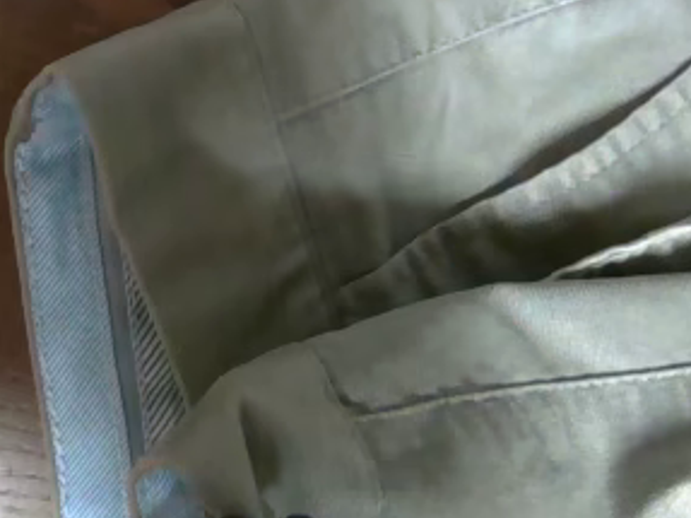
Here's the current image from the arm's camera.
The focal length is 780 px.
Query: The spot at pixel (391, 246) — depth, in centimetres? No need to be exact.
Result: 17 centimetres.
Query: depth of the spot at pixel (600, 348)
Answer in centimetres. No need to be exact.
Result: 17 centimetres.
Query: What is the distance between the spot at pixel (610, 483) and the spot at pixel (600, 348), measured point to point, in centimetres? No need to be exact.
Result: 3 centimetres.
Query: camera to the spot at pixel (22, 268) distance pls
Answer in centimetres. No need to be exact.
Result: 15 centimetres.
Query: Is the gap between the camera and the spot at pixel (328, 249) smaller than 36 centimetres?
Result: Yep.
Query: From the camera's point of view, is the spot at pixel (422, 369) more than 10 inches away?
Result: Nope.
